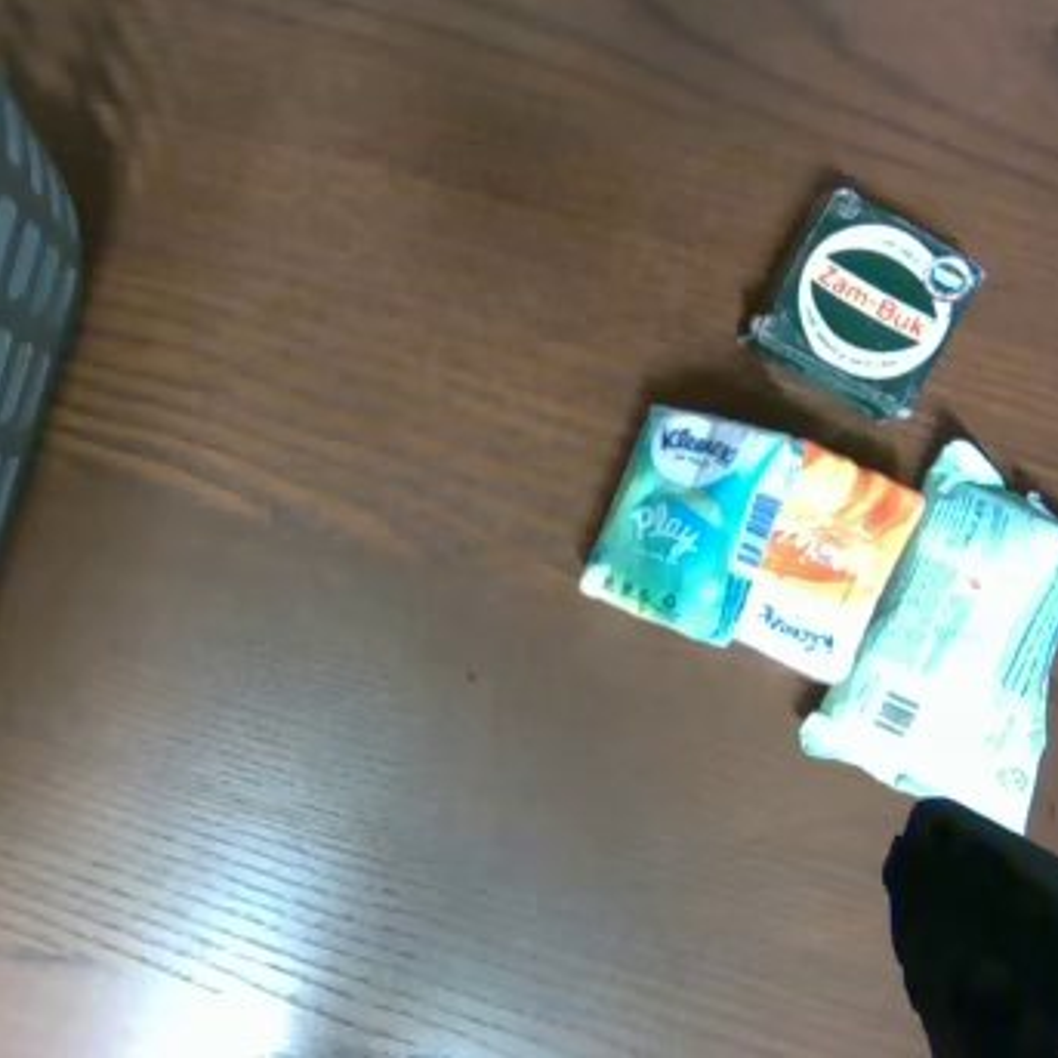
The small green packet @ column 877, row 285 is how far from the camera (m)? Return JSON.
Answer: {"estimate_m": 0.358}
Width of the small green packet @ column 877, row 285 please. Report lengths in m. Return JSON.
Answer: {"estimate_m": 0.063}
